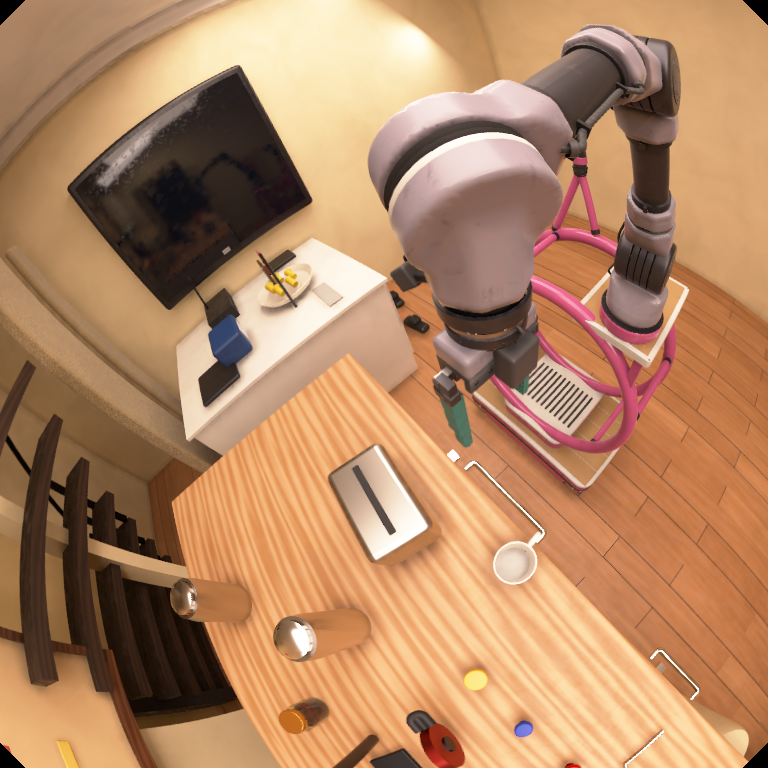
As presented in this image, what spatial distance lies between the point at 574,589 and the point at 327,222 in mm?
2383

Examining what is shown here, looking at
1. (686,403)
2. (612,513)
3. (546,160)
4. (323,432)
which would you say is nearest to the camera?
(546,160)

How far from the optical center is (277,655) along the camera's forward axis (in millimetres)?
526

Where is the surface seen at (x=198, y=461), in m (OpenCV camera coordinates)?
(-1.172, 0.490, 1.725)

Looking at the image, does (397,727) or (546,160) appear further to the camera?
(397,727)

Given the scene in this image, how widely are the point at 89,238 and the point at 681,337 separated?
382.3 cm

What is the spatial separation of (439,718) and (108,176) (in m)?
2.463

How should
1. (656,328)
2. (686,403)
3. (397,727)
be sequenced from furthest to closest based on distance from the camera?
(686,403) > (656,328) > (397,727)

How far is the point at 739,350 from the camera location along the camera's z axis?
1197 mm

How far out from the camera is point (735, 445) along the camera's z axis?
0.978 metres

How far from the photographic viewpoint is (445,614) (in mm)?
504

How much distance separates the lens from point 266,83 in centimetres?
120.9

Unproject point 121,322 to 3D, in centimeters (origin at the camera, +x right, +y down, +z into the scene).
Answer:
(-174.6, -40.9, 157.2)

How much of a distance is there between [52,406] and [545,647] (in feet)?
9.850

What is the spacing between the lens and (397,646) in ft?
1.603

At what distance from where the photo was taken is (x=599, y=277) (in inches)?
77.40

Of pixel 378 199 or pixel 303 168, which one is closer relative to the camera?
pixel 303 168

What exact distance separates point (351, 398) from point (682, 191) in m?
2.855

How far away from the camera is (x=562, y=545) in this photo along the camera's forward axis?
1.186 meters

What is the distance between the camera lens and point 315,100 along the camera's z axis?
4.714ft

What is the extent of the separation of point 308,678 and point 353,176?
8.545 ft

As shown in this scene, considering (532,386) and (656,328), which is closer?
(656,328)

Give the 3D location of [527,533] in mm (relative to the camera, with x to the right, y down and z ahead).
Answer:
(681, 710, 1283)
